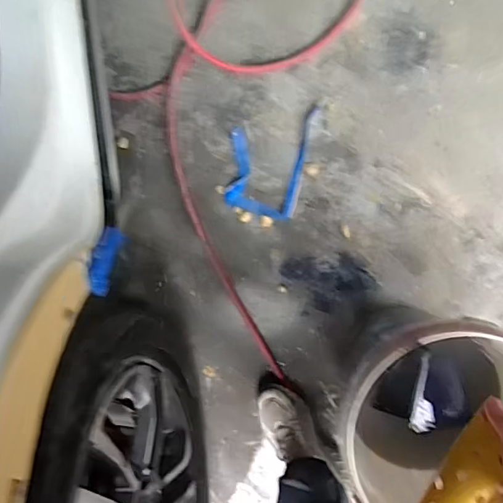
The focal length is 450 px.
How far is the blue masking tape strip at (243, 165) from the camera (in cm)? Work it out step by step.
Endpoints: (313, 104), (281, 220)
True size ≈ 25.9 cm
Size in pixels = sqrt((313 - 281)^2 + (220 - 104)^2) = 120 px
Depth = focal length * true size / size in pixels = 450 * 25.9 / 120 = 97.1 cm
